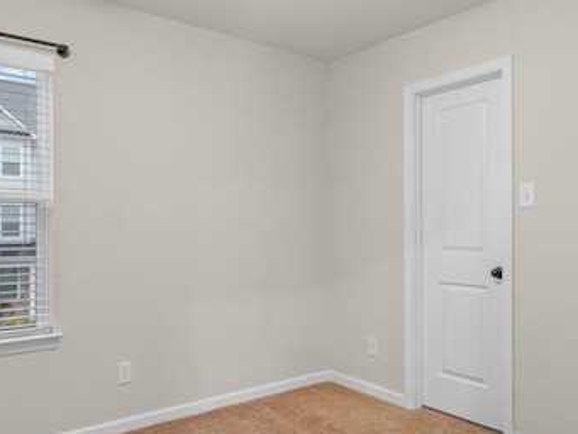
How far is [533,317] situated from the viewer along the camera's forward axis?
2695 mm

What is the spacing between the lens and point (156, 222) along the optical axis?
3219 millimetres

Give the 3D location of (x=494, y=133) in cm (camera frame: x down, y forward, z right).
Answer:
(-48, 301, 117)

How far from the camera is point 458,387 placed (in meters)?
3.20

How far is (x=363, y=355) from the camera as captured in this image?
3.74 m

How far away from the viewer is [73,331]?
9.54 feet

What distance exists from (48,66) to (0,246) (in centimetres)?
96

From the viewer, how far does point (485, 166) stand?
304 centimetres

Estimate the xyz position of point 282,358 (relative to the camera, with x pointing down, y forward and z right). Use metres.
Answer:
(1.01, 3.76, -0.04)

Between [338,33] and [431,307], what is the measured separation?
187cm

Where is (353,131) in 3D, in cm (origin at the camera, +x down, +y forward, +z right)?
(-62, 384, 47)

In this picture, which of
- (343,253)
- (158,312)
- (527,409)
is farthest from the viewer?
(343,253)

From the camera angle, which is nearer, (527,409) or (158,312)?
(527,409)

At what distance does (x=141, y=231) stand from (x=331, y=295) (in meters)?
1.55

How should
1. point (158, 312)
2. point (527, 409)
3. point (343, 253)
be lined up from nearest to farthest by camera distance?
point (527, 409)
point (158, 312)
point (343, 253)

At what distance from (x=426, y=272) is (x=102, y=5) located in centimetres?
250

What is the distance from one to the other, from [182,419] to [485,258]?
2056mm

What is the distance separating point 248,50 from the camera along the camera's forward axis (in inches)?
144

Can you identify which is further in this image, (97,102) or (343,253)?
(343,253)

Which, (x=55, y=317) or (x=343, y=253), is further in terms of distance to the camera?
(x=343, y=253)

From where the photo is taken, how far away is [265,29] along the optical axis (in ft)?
11.3

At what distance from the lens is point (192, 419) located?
3.22m

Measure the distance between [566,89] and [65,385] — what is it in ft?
9.86
